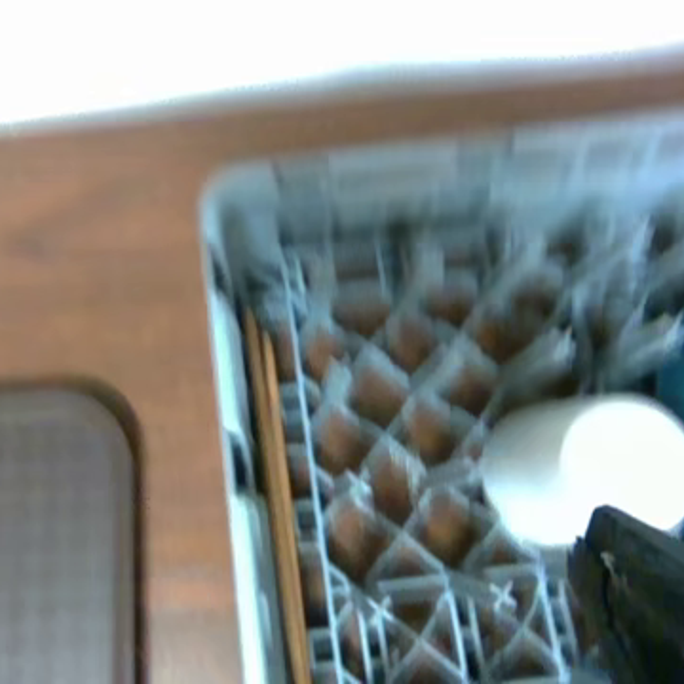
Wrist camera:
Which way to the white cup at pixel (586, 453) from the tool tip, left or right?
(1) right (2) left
1

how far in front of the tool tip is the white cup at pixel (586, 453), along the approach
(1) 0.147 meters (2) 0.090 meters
1

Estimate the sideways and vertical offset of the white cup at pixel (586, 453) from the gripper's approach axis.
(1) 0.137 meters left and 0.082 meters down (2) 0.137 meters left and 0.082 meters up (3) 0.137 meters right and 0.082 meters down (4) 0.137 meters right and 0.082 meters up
3

